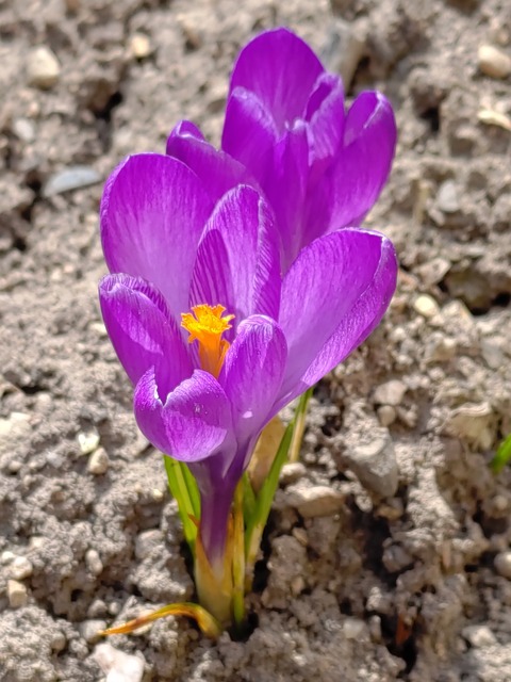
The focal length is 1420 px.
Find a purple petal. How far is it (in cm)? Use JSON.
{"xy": [334, 301], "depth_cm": 25.1}
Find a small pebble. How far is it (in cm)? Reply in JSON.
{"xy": [376, 464], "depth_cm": 31.7}
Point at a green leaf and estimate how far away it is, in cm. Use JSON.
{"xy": [265, 500], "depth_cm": 28.6}
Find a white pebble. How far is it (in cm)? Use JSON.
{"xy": [43, 67], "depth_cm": 41.6}
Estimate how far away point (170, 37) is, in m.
0.425
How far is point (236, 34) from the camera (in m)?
0.414
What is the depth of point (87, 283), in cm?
35.9
